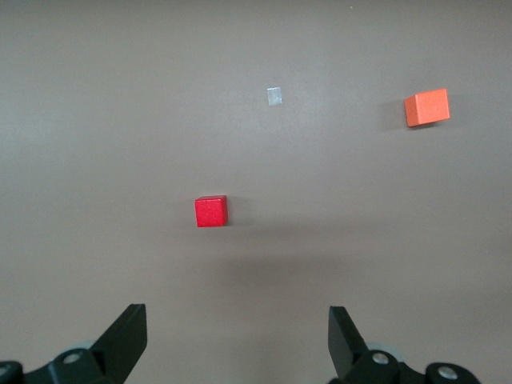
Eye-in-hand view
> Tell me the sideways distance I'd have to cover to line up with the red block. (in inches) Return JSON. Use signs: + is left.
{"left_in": 2.8}
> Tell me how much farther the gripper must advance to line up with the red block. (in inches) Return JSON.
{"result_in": 15.0}
